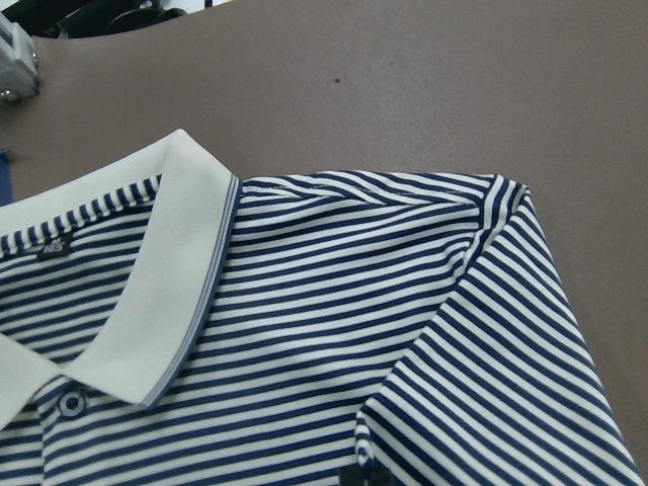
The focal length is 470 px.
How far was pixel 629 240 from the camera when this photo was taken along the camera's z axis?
0.207m

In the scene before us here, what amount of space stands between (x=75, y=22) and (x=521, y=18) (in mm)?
323

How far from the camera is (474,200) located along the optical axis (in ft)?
0.688

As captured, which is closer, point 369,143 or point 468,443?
point 468,443

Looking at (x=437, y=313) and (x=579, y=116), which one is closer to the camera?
(x=437, y=313)

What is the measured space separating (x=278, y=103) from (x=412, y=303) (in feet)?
0.415

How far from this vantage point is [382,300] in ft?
0.671

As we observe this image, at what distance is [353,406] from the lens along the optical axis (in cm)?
18.9

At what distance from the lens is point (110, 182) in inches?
9.09

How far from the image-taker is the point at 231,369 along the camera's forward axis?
199 mm

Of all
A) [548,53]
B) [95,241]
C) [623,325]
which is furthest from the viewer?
[548,53]

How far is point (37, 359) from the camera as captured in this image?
0.662 feet

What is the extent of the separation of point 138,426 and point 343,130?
6.53 inches

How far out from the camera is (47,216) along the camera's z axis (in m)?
0.227

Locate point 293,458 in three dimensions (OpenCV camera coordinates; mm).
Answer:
(-13, 85, 184)

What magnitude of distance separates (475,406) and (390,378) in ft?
0.110

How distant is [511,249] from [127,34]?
24.2cm

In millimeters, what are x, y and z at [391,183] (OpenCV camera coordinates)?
(31, -27, 223)

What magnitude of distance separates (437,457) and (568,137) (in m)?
0.160

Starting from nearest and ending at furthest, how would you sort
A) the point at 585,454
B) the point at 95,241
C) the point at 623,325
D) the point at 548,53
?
1. the point at 585,454
2. the point at 623,325
3. the point at 95,241
4. the point at 548,53

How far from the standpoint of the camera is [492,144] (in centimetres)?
22.9

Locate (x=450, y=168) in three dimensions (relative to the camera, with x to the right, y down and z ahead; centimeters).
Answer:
(6.1, -3.5, 22.8)
